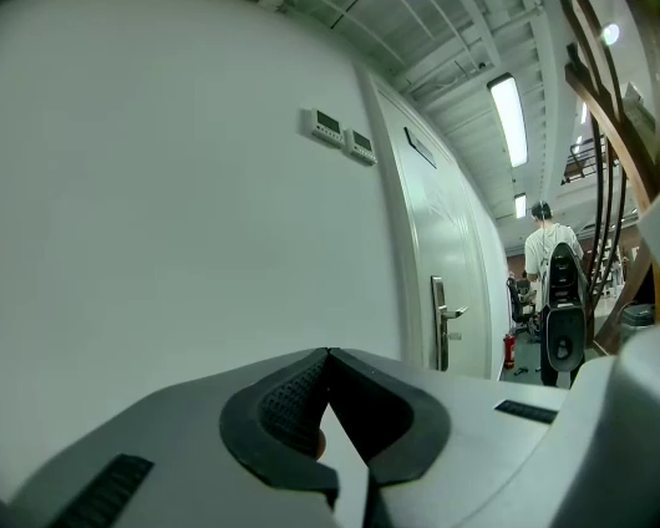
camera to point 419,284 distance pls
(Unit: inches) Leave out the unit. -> 17.5
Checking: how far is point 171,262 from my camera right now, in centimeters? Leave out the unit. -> 17.8
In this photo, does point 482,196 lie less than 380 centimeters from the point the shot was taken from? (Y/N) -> Y
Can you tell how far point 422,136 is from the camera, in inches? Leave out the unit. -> 36.7
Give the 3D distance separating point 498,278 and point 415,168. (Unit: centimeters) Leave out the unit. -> 209.9
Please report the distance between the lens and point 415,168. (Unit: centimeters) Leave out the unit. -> 69.3
